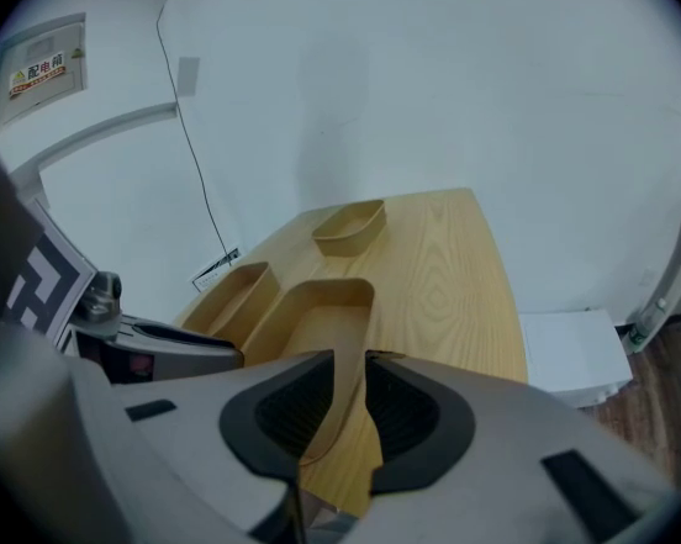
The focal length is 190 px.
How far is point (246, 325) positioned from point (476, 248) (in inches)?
13.22

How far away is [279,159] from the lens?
0.60 metres

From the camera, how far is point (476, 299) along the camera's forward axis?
6.56 inches

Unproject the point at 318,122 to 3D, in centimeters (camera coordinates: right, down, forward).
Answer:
(-6.9, -44.5, 45.9)

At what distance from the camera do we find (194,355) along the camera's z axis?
103 millimetres

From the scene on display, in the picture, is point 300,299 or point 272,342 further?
point 300,299

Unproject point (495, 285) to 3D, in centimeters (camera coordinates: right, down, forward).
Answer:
(17.0, 1.7, 16.8)

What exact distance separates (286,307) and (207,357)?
92 mm

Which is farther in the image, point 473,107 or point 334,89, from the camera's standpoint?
point 334,89

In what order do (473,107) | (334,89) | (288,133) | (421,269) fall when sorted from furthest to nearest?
(288,133) → (334,89) → (473,107) → (421,269)

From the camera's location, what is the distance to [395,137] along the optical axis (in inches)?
15.89

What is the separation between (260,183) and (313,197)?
270 millimetres

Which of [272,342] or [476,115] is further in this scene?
[476,115]

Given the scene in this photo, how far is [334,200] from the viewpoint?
61.1cm

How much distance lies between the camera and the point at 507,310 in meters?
0.14

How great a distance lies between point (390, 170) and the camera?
46.9 centimetres

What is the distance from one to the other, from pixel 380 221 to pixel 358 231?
79 mm

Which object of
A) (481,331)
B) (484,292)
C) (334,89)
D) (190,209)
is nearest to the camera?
(481,331)

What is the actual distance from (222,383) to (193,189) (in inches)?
39.26

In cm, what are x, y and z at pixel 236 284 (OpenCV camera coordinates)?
(-20.0, 2.5, 33.3)

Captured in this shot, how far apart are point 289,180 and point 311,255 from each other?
0.43m

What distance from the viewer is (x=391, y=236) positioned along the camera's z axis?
1.080ft

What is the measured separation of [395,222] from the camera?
1.213 ft
